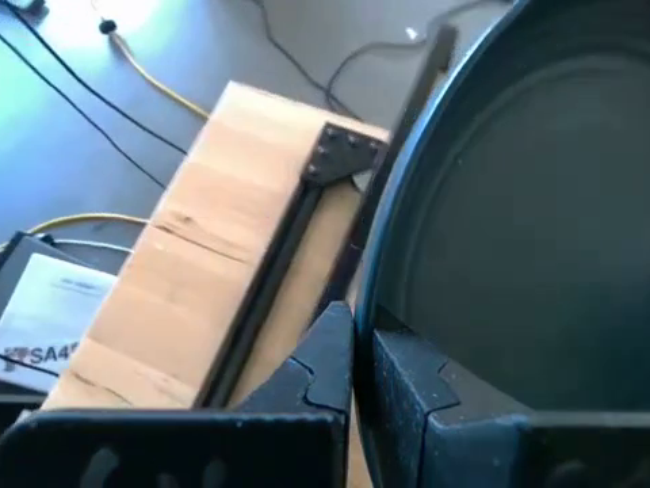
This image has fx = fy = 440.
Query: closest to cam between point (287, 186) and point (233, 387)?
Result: Point (233, 387)
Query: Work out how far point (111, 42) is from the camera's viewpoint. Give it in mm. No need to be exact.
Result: 1636 mm
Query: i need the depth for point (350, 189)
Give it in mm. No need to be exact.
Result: 391 mm
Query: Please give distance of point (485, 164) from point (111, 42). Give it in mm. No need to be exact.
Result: 1881 mm
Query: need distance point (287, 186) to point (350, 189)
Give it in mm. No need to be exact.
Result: 56 mm
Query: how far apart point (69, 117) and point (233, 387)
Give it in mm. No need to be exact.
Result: 1544 mm
